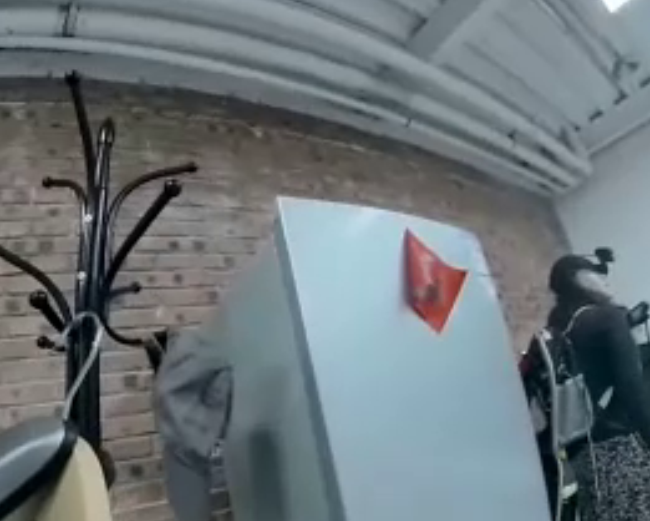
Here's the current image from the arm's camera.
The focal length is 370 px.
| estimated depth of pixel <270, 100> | 176.6 centimeters. |
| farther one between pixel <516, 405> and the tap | No tap visible. |
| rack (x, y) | <88, 267> |
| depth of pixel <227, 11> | 127.8 centimeters. |
